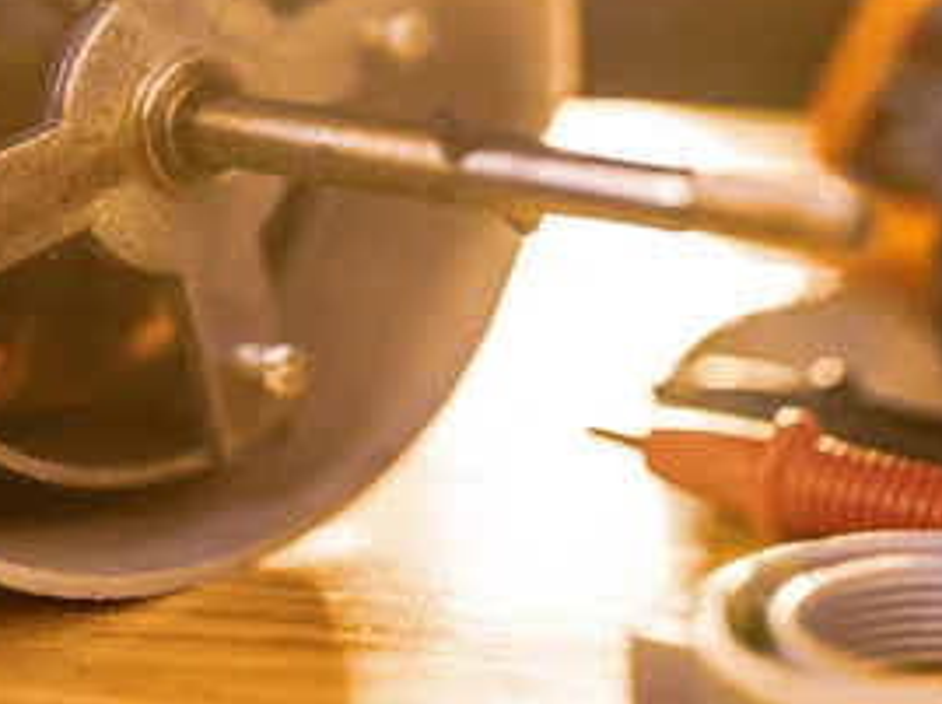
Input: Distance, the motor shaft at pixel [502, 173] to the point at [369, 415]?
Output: approx. 4.4 cm
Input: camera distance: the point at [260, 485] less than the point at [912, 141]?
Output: yes
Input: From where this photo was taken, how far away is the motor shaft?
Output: approx. 28.6 cm
